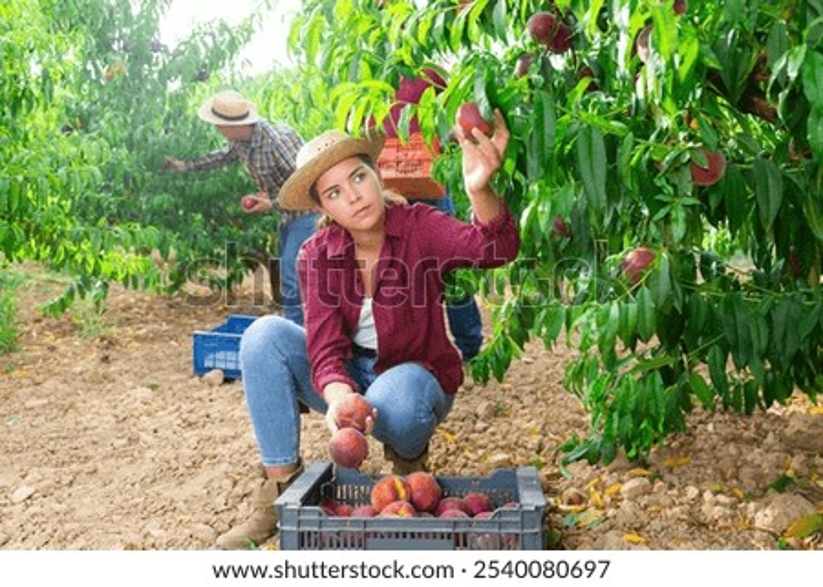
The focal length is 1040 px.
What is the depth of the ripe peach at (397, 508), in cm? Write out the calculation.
Opposite edges: (379, 512), (416, 512)
True size ≈ 7.7 cm
Size in pixels = 416 - 379 = 37 px
Distance from the camera = focal length · true size / size in pixels = 1040 · 7.7 / 37 = 216.4 cm
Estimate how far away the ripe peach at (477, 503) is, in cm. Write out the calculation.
Opposite edges: (465, 506), (490, 499)
True size ≈ 5.6 cm
Size in pixels = √((490 - 465)² + (506 - 499)²) = 26 px
Distance from the camera = focal length · true size / size in pixels = 1040 · 5.6 / 26 = 224.0 cm
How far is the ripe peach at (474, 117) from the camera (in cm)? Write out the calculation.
Opposite edges: (464, 102), (486, 135)
True size ≈ 7.2 cm
Size in pixels = √((486 - 464)² + (135 - 102)²) = 40 px
Distance from the camera = focal length · true size / size in pixels = 1040 · 7.2 / 40 = 187.2 cm
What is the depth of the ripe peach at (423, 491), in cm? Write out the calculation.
Opposite edges: (423, 471), (423, 512)
True size ≈ 8.8 cm
Size in pixels = 512 - 471 = 41 px
Distance from the camera = focal length · true size / size in pixels = 1040 · 8.8 / 41 = 223.2 cm
